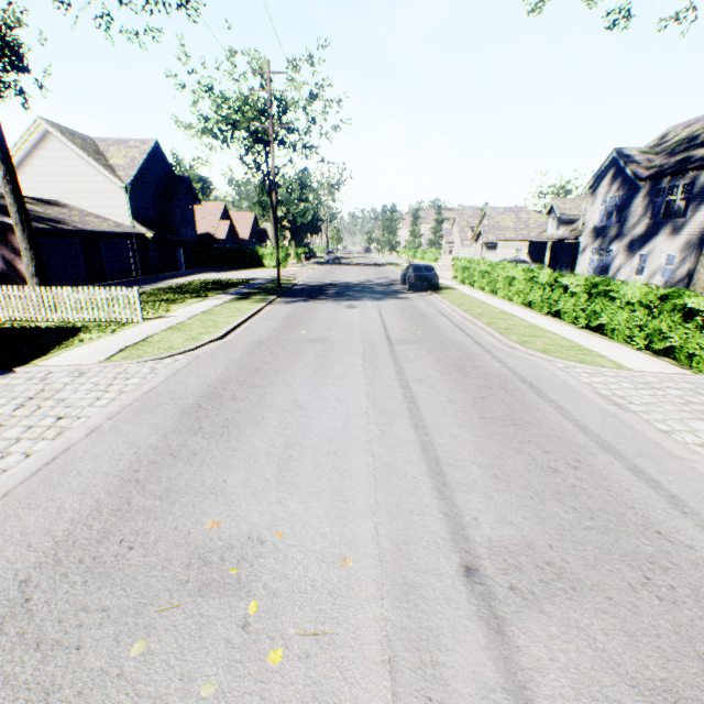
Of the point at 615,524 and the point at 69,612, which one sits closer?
the point at 69,612

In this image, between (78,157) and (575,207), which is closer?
(78,157)

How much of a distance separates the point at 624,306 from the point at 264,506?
38.2ft

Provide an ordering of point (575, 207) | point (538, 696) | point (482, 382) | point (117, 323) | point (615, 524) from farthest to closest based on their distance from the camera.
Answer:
point (575, 207) → point (117, 323) → point (482, 382) → point (615, 524) → point (538, 696)

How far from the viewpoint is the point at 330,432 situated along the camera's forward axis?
560 cm

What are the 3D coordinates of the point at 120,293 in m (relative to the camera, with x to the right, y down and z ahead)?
(-8.25, -2.10, 12.54)

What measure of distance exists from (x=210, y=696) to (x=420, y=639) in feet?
4.95

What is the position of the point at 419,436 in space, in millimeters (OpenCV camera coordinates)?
(1062, 1321, 5527)

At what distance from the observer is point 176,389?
7098mm

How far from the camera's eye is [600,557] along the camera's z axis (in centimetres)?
342

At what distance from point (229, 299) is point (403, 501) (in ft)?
52.1

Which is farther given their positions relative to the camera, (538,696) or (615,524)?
(615,524)

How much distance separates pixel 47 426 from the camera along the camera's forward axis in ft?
18.5

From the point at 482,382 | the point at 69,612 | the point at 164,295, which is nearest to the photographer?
the point at 69,612

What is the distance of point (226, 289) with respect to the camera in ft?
72.8

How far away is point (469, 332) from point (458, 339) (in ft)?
3.66

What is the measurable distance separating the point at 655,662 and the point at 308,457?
3.78 metres

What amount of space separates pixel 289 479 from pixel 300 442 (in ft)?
2.80

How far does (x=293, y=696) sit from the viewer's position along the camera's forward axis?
234cm

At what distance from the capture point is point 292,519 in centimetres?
384

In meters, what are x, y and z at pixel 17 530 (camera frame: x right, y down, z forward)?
(-3.46, 1.85, 3.64)

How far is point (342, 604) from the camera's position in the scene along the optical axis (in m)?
2.95

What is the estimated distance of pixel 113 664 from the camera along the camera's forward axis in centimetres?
250
